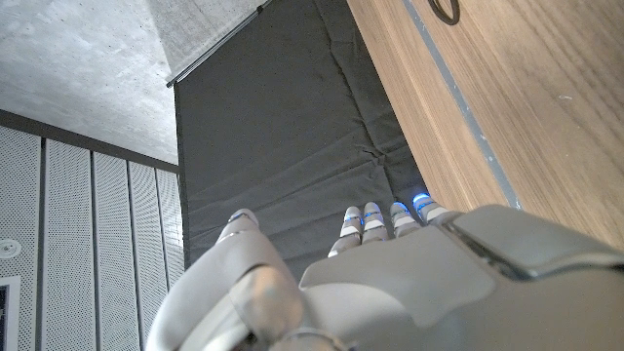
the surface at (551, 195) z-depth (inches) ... 6.9
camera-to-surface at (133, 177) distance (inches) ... 58.8
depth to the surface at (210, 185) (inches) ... 33.8
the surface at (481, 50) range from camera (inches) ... 7.7
